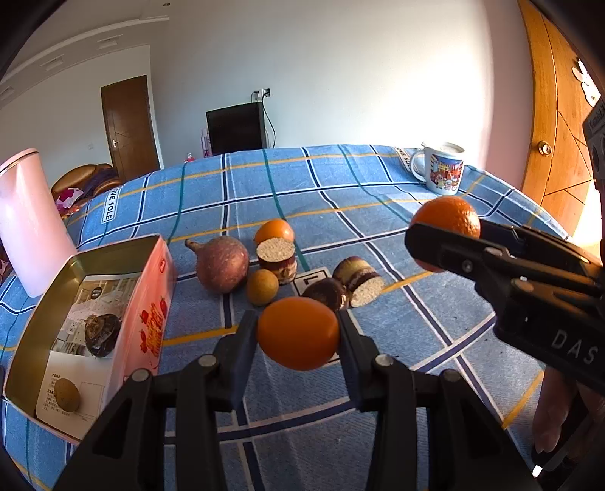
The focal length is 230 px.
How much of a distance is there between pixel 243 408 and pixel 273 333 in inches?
2.52

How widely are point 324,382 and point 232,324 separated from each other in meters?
0.082

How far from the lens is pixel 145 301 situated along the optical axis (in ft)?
0.468

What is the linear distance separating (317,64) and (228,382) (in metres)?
1.596

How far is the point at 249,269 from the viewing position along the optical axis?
0.221 metres

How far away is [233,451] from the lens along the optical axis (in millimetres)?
92

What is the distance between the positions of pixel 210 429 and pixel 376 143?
139.5 cm

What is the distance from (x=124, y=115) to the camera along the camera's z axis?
8.471 ft

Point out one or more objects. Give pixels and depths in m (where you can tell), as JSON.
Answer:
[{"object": "open pink tin", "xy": [140, 315], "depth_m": 0.131}, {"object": "small yellow fruit", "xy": [262, 286], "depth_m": 0.178}, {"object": "purple passion fruit", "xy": [222, 263], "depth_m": 0.173}, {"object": "small yellow-brown fruit", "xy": [67, 395]}, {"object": "wooden door", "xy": [556, 125]}]

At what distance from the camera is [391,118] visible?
100.5 cm

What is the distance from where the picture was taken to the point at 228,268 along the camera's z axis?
6.86 inches

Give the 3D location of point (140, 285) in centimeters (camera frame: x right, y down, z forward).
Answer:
(-11.3, 2.0, 14.0)

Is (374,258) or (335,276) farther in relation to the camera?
(374,258)

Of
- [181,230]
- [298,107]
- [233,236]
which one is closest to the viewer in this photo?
[233,236]

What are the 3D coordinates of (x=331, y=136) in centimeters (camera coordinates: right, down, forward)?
(22.4, -77.0, 130.0)

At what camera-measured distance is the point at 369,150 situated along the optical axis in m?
0.435

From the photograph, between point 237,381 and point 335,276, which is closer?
point 237,381

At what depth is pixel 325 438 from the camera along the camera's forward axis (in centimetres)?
9.9
